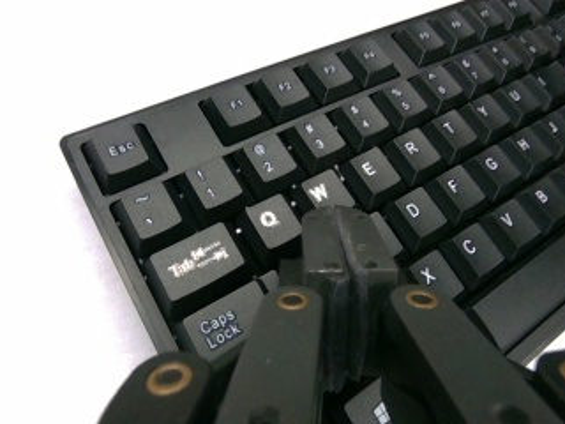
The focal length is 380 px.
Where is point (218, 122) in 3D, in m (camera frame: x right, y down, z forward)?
(-0.021, -0.029, 0.125)

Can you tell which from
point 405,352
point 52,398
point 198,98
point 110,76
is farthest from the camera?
point 110,76

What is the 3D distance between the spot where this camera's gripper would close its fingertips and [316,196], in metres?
0.014

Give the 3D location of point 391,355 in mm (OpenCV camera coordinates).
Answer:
(20, 26, 69)

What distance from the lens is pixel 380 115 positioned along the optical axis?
0.132 m

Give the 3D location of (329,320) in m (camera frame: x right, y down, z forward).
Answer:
(0.009, 0.022, 0.076)

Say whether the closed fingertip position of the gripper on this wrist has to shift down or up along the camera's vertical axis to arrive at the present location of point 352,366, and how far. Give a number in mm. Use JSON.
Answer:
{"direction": "down", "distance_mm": 24}

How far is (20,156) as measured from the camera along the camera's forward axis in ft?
0.433

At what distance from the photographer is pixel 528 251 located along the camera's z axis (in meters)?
0.126

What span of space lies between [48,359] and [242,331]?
0.055m

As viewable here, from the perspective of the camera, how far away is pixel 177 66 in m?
0.158

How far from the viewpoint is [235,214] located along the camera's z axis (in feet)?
0.379

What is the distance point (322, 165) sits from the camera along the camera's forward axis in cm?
12.3

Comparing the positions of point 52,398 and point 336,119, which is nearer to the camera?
point 52,398

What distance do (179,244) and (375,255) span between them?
0.054 meters

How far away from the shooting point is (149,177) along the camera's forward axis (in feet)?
0.382

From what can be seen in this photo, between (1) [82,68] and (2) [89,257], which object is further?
(1) [82,68]

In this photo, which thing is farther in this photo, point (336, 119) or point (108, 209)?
point (336, 119)

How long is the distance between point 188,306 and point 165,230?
21 millimetres

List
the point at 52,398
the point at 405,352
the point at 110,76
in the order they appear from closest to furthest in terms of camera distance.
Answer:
the point at 405,352, the point at 52,398, the point at 110,76

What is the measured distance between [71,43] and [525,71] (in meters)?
0.188

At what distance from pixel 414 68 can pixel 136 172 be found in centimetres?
11.1

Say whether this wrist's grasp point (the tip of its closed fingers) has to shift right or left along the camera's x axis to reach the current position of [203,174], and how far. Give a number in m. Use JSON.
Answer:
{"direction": "left", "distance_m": 0.039}

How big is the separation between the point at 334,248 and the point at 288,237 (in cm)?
2.9

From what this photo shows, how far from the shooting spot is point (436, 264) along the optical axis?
0.113m

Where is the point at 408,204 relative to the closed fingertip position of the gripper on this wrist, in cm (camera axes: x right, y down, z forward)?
(2.5, -1.0, 0.7)

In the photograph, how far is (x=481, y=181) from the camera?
0.131 meters
